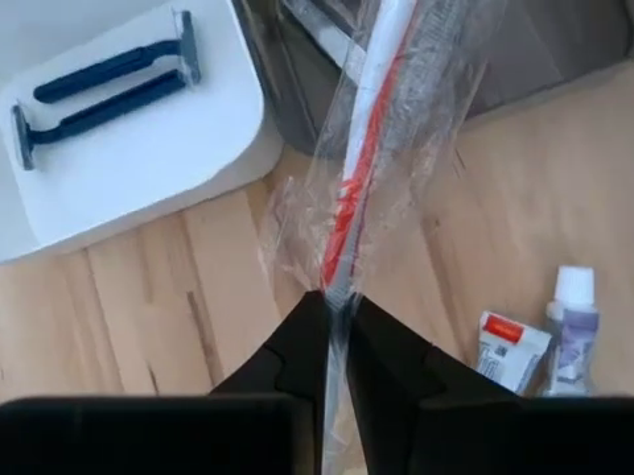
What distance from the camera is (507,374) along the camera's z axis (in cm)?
21.4

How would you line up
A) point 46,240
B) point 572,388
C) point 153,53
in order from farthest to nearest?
point 46,240 > point 153,53 > point 572,388

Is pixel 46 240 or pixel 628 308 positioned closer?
pixel 628 308

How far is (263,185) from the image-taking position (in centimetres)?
25.5

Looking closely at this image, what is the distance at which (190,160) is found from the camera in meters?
0.257

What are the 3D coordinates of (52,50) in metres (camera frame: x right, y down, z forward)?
(-0.168, -0.118, 0.262)

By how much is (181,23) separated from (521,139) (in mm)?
203

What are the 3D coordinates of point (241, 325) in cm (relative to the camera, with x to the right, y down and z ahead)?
(-4.6, 5.3, 25.6)

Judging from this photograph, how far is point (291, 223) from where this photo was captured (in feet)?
0.830

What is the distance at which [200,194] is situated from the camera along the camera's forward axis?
8.81 inches

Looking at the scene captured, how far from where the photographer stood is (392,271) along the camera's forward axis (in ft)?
0.804

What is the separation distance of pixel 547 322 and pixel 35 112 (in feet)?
1.086

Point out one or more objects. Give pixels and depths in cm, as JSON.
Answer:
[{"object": "wrapped toothbrush", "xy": [370, 126], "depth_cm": 9.8}]

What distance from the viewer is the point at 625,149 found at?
0.231 metres

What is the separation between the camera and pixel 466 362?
24.0cm

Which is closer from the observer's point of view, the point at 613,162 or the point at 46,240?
the point at 613,162

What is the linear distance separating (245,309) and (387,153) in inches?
6.98

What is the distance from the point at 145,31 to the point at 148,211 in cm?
12.1
